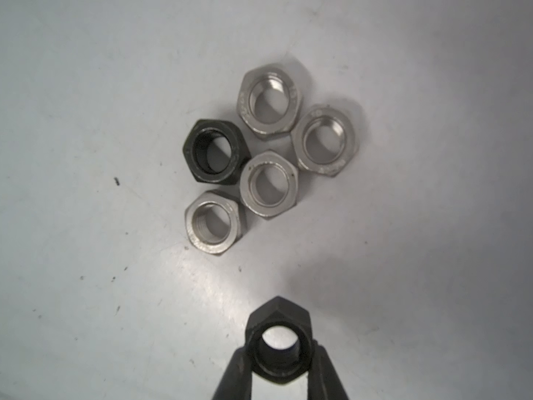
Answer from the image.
the silver nut at 268,77 aperture needed	2 cm
estimated 3D distance, the silver nut at 268,77 to the black nut at 209,129	3 cm
the black nut at 209,129 depth from viewpoint	9 cm
measured depth of the silver nut at 268,77	9 cm
